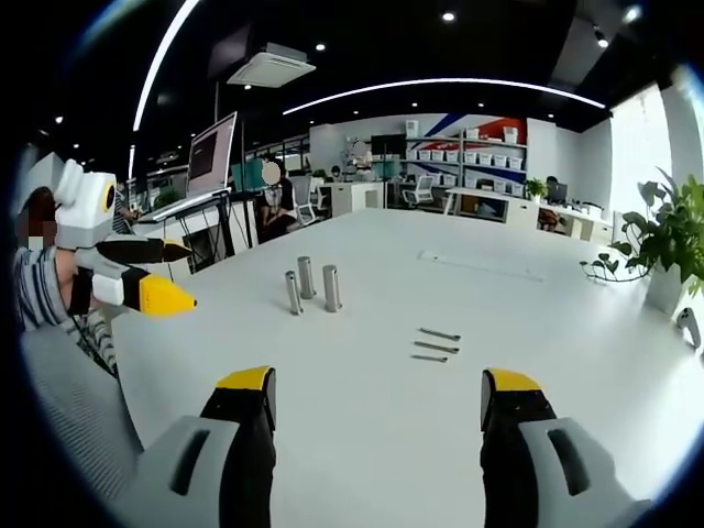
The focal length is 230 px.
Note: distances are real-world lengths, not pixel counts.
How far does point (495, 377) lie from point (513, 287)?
1.054ft

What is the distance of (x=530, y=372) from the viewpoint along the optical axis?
192 mm

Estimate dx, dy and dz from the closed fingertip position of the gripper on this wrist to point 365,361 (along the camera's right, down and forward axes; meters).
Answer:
(-0.005, 0.037, 0.110)

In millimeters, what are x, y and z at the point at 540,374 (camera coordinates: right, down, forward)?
(194, 117, 185)

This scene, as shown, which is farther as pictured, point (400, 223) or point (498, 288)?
point (400, 223)

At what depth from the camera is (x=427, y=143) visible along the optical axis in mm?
4626

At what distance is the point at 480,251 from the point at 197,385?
24.91 inches

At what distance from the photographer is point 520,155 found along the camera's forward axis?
3601 mm

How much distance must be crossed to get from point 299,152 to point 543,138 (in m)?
5.937

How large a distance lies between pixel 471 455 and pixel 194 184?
3.238 feet

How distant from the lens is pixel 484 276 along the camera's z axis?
1.369ft

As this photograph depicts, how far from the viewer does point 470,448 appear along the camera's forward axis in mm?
131

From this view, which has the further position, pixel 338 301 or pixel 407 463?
pixel 338 301

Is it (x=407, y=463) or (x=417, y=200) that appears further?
(x=417, y=200)

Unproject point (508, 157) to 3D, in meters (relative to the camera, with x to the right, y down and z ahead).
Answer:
(2.899, -2.269, 3.711)

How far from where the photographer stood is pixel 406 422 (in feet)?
0.535

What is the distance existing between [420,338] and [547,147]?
5369 mm

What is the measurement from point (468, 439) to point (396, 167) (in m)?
4.540

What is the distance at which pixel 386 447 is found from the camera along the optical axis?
0.142 meters

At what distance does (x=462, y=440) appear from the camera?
5.47 inches

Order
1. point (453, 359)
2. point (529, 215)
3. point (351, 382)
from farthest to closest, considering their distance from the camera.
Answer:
1. point (529, 215)
2. point (453, 359)
3. point (351, 382)

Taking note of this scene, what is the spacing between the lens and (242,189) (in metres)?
1.603

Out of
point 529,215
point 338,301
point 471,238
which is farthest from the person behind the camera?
point 529,215

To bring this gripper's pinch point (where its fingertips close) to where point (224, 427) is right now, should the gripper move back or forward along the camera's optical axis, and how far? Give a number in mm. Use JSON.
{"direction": "back", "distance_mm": 52}

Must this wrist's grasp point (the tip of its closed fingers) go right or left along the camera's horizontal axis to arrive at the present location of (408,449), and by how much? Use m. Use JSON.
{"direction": "right", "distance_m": 0.029}

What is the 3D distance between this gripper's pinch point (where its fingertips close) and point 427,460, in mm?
93

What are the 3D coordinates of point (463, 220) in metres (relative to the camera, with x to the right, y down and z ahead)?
(0.411, -0.205, 0.913)
